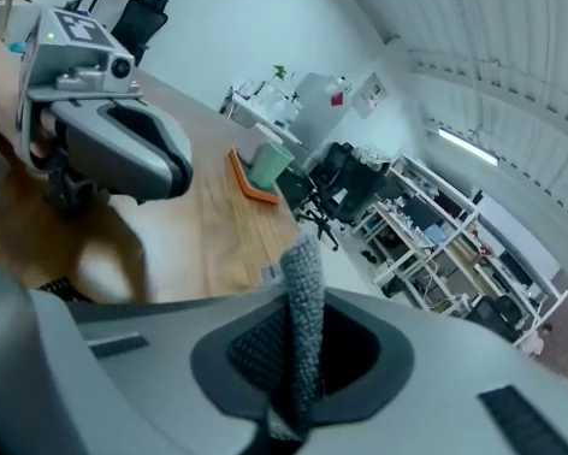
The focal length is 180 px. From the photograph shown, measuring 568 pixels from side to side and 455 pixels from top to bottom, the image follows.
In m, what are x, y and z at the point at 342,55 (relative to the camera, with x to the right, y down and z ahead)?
(0.779, -2.431, 1.793)

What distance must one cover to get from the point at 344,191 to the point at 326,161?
95.4cm

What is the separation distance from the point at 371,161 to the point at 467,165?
141.08 inches

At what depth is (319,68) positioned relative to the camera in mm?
1887

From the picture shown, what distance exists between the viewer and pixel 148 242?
0.615ft

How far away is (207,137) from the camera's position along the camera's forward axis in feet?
1.507

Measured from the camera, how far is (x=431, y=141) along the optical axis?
131.60 inches

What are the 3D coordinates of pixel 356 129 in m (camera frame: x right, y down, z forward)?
(1.261, -1.701, 2.696)

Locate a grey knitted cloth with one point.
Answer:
(307, 261)

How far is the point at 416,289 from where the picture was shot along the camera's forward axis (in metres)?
2.688

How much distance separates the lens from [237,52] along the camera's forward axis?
5.153 feet

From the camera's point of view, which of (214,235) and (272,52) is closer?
(214,235)

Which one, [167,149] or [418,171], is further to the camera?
[418,171]

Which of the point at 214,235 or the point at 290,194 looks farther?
the point at 290,194

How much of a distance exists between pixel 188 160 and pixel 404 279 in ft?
11.810

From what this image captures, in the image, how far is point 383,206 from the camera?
276.3 centimetres

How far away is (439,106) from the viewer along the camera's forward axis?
2276 millimetres

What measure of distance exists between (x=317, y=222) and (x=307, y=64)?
2.207 meters
